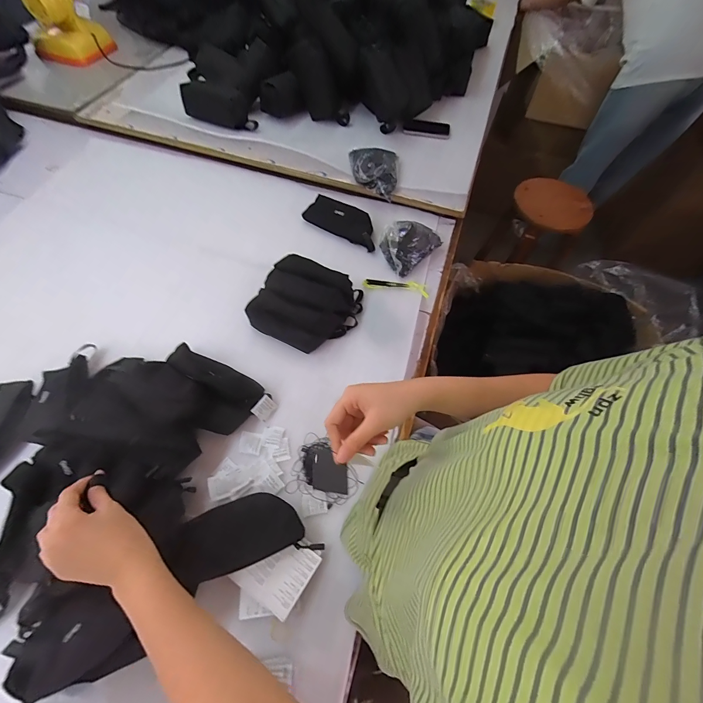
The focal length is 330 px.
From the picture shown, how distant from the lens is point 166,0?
1.276 m

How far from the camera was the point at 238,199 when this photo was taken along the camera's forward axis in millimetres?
915

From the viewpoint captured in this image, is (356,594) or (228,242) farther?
(228,242)

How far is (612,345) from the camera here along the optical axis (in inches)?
40.17

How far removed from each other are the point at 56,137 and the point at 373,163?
1.001 metres

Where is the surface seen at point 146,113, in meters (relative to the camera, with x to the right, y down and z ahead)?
(-0.625, -0.725, 1.018)

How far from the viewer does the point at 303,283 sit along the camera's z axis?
2.319ft

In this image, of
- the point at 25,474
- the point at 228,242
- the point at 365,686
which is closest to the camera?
the point at 25,474

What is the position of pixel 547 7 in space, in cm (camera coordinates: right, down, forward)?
(86.2, -151.3, 146.6)

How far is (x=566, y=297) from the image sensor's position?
1.050 metres

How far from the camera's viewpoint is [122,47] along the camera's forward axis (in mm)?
1296

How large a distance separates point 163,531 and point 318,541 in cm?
23.5

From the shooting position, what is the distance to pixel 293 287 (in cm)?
70.9

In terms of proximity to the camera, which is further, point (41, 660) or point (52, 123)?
point (52, 123)

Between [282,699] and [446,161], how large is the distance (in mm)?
1322

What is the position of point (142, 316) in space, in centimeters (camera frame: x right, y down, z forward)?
(-50.1, -8.4, 79.9)

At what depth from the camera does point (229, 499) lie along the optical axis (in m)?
0.565

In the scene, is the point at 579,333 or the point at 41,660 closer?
the point at 41,660

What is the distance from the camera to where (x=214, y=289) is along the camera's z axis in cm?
82.6

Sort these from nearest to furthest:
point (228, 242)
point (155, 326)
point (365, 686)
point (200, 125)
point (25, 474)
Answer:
point (25, 474)
point (365, 686)
point (155, 326)
point (228, 242)
point (200, 125)

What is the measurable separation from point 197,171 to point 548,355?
1204 mm

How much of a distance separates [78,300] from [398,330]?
0.756m

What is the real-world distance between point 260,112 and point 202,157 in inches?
9.81
